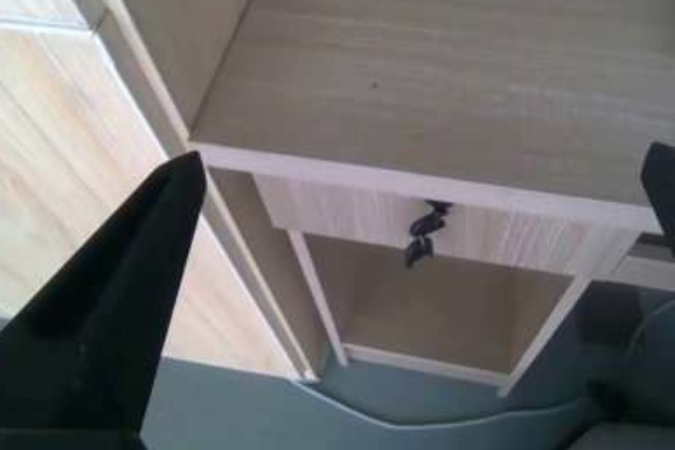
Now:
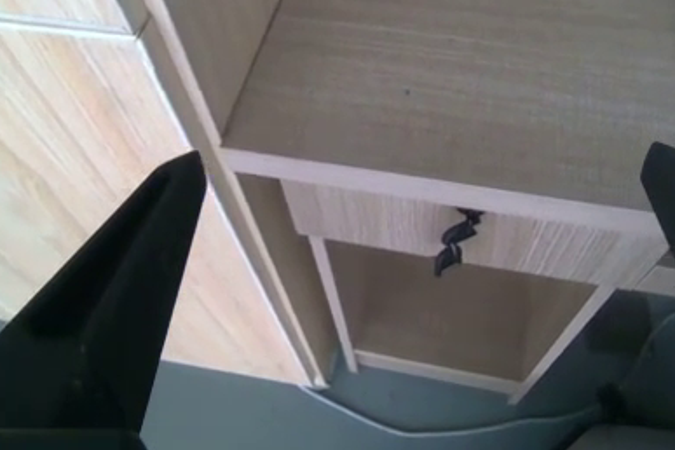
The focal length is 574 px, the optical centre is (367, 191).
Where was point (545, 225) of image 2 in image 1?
[515, 217]
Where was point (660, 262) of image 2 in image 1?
[630, 253]
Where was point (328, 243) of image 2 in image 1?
[307, 237]
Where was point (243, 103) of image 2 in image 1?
[212, 98]
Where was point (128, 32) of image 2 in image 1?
[85, 27]
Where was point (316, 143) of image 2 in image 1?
[284, 137]
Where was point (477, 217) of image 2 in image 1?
[444, 208]
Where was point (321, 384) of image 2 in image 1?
[311, 378]
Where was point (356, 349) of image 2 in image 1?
[345, 343]
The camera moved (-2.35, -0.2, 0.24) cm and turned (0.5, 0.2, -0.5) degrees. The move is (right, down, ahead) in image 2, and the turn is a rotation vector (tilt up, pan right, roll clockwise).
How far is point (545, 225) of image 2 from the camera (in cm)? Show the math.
Match in image 1: (515, 217)
Lens distortion: small
Corrected for the turn = (515, 217) rotated by (-0.5, -0.2, 0.5) degrees = (513, 223)
Disparity in x = 513 - 545 = -32 px
Pixels from centre = 513 - 367 = 146 px
Depth = (focal length * move right - pixels from centre * move ahead) / disparity = (574 * (-2.35) - 146 * 0.24) / (-32) = (-1348.9 - 35.04) / (-32) = -1383.94 / (-32) = 43.2 cm
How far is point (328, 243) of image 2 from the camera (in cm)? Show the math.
Match in image 1: (307, 237)
Lens distortion: small
Corrected for the turn = (307, 237) rotated by (-0.5, -0.2, 0.5) degrees = (305, 242)
Disparity in x = 305 - 328 = -23 px
Pixels from centre = 305 - 367 = -62 px
Depth = (focal length * move right - pixels from centre * move ahead) / disparity = (574 * (-2.35) - (-62) * 0.24) / (-23) = (-1348.9 - (-14.88)) / (-23) = -1334.02 / (-23) = 58.0 cm
